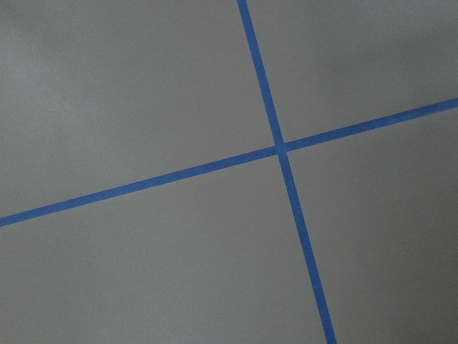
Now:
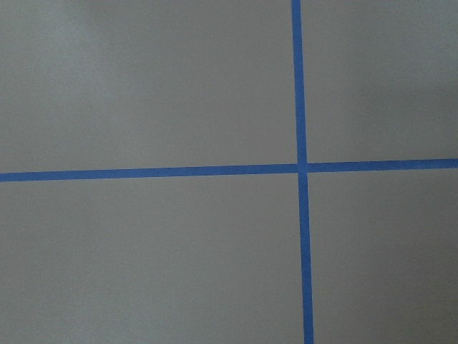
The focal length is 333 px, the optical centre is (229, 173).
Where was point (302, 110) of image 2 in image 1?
[268, 93]
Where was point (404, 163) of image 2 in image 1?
[378, 122]
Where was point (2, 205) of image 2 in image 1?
[2, 250]
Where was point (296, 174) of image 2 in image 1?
[276, 156]
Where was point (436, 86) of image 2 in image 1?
[392, 40]
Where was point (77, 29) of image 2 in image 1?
[36, 65]
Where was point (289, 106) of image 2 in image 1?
[255, 92]
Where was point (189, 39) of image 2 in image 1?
[145, 50]
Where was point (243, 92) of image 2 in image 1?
[208, 88]
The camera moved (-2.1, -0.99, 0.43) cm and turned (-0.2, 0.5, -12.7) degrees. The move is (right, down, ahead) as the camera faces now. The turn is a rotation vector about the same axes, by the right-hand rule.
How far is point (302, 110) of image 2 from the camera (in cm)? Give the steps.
Match in image 1: (268, 93)
Lens distortion: small
Corrected for the turn = (268, 93) rotated by (0.2, -0.5, 12.7) degrees = (282, 102)
Parallax in x = 282 - 302 = -20 px
Pixels from centre = 282 - 229 = 53 px
Depth = (focal length * move right - pixels from centre * move ahead) / parallax = (333 * (-2.1) - 53 * 0.43) / (-20) = (-699.3 - 22.79) / (-20) = -722.09 / (-20) = 36.1 cm
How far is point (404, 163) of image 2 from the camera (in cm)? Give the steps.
Match in image 1: (378, 122)
Lens distortion: small
Corrected for the turn = (378, 122) rotated by (0.2, -0.5, 12.7) degrees = (382, 155)
Parallax in x = 382 - 404 = -22 px
Pixels from centre = 382 - 229 = 153 px
Depth = (focal length * move right - pixels from centre * move ahead) / parallax = (333 * (-2.1) - 153 * 0.43) / (-22) = (-699.3 - 65.79) / (-22) = -765.09 / (-22) = 34.8 cm
